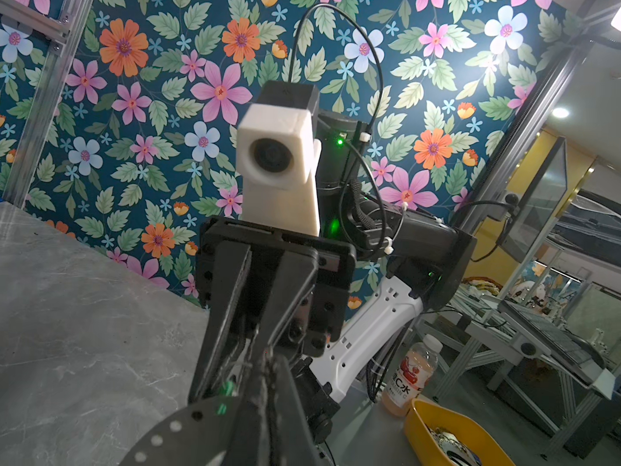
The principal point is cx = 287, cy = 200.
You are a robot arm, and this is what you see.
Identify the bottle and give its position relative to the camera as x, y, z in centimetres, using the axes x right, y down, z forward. (34.6, 34.8, 68.9)
